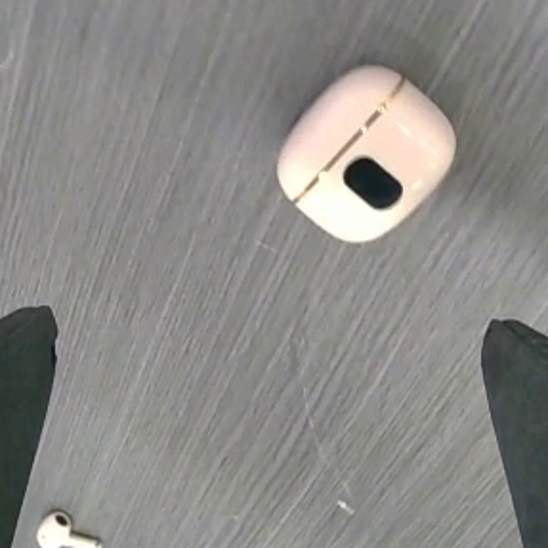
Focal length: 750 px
Not the length, the width: how wide is the cream charging case at pixel (367, 151)?
A: 8 cm B: 5 cm
Answer:
B
